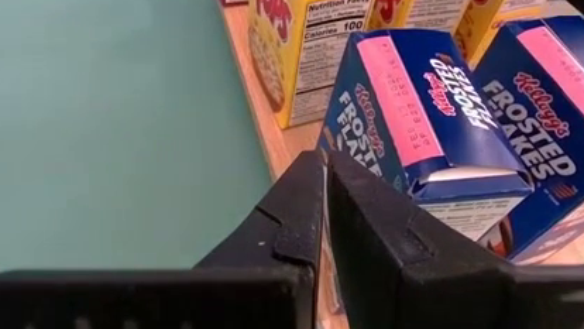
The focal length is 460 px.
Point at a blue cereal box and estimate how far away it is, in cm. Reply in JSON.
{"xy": [409, 120], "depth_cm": 14.3}
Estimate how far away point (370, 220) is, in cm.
7.1
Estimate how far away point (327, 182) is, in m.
0.092
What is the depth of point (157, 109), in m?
0.346
